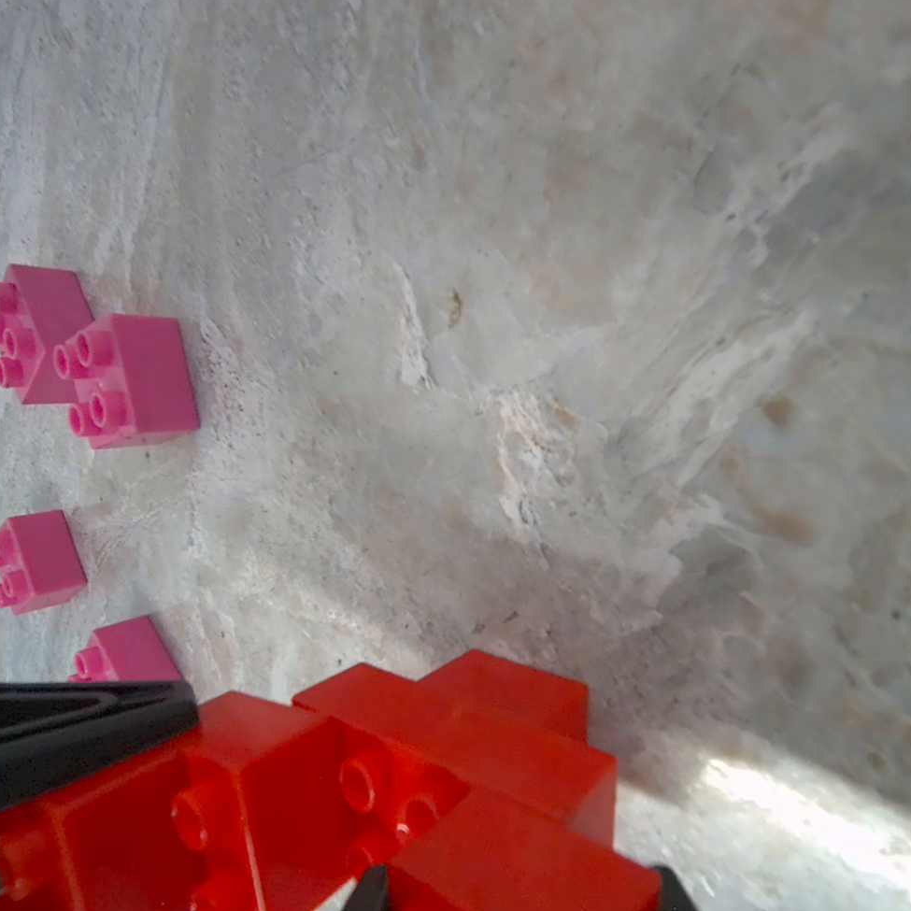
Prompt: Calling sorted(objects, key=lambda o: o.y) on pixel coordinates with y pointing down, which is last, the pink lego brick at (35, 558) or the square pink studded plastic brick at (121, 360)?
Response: the pink lego brick

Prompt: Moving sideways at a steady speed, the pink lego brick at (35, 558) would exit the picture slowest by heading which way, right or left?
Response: right

